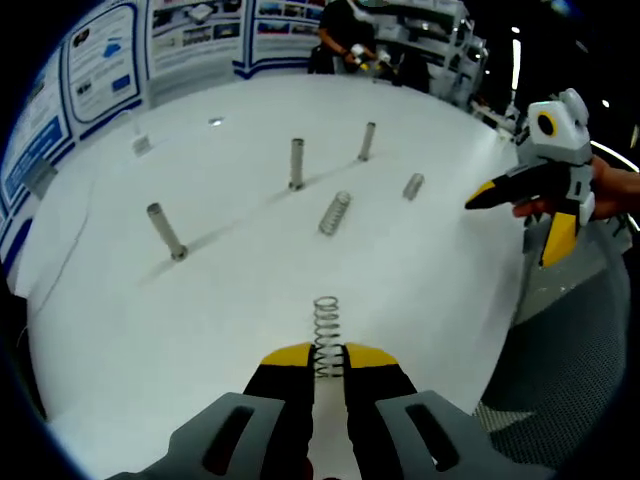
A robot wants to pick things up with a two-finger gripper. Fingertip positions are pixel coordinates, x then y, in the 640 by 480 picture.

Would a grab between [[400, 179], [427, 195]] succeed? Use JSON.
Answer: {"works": true}

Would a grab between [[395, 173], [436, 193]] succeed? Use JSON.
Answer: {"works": true}

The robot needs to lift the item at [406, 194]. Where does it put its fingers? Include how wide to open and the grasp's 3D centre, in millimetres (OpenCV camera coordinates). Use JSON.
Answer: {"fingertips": [[400, 181], [425, 195]], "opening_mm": 39, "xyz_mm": [115, -73, 249]}

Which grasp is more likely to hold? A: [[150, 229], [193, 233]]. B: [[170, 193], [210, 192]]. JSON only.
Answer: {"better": "A", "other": "misses"}

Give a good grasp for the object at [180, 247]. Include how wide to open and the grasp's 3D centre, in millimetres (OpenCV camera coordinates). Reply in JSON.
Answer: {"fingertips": [[152, 247], [183, 222]], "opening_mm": 34, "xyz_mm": [-125, -8, 137]}

